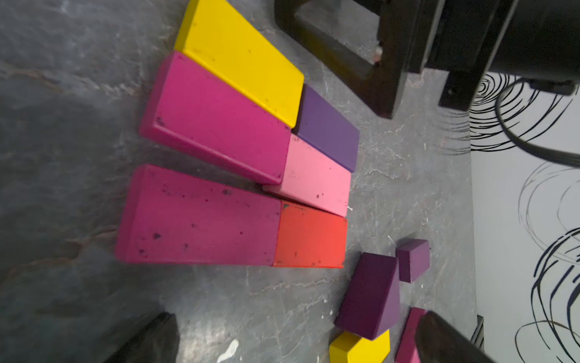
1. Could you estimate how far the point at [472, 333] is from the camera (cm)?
52.1
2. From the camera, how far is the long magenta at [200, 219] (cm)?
9.3
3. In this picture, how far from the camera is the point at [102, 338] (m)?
0.084
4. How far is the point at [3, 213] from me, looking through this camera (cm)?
6.9
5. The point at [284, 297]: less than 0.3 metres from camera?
yes
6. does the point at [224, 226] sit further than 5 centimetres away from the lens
yes
